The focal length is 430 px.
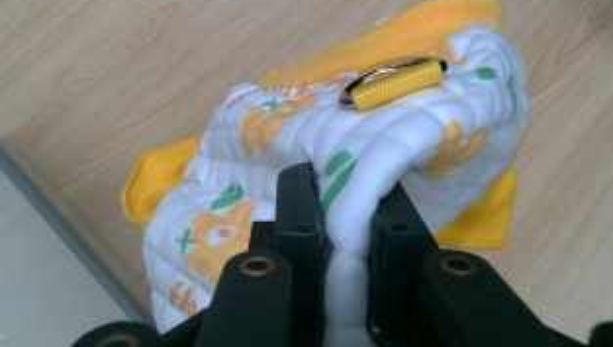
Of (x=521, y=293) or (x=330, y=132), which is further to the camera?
(x=521, y=293)

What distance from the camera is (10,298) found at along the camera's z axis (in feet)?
0.934

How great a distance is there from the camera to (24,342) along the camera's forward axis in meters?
0.276

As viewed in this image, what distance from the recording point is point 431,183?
118 mm

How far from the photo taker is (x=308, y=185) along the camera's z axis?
0.096m

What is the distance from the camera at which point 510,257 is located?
11.52 inches

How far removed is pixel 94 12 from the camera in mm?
359

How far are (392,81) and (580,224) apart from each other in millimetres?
267

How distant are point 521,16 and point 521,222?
0.173 metres

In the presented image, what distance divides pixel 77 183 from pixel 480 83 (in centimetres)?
29.8

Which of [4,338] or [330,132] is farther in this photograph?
[4,338]

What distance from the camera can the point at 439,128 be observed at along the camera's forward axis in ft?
0.309

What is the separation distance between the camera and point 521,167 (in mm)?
313

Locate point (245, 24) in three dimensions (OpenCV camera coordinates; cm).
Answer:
(-5.1, -12.4, 35.3)

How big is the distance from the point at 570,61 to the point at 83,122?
1.267 ft

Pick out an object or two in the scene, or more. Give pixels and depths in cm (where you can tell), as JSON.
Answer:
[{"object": "metal ring", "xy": [394, 83]}, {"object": "quilted bib", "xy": [345, 163], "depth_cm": 9.4}]

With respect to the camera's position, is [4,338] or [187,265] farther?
[4,338]

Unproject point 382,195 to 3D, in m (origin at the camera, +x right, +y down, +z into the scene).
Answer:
(0.016, 0.005, 0.090)
